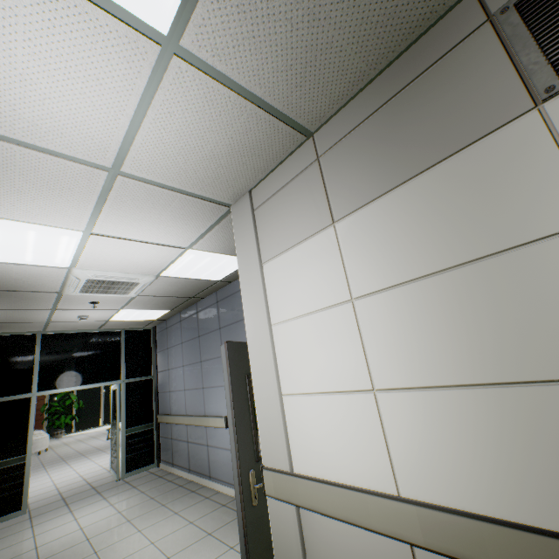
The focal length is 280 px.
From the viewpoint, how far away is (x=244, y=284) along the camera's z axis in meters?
2.37

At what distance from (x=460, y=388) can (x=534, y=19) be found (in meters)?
1.52

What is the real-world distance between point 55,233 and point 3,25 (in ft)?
6.04

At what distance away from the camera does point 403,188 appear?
4.76ft

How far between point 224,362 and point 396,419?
1385 millimetres

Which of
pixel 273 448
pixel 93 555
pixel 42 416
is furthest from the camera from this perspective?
pixel 42 416

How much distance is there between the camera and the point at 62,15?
1.12 m

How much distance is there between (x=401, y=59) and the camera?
1.52m

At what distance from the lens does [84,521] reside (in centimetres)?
434

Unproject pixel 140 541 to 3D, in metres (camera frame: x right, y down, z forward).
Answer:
(-1.75, 3.28, 3.51)

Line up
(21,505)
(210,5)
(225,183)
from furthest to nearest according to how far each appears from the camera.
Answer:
(21,505)
(225,183)
(210,5)

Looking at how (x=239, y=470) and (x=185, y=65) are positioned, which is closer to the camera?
(x=185, y=65)

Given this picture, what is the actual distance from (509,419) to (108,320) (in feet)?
22.2

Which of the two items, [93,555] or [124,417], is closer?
[93,555]

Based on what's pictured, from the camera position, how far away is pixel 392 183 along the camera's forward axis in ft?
4.92

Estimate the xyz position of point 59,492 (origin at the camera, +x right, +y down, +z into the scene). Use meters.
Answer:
(-4.63, 4.49, 5.89)

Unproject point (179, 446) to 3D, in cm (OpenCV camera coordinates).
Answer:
(-209, 349, 584)

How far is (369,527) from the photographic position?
139 cm

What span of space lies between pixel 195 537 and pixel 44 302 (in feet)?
12.8

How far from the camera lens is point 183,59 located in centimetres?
136

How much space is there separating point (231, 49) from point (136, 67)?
466 mm

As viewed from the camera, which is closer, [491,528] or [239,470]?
[491,528]

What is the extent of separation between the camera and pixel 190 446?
216 inches
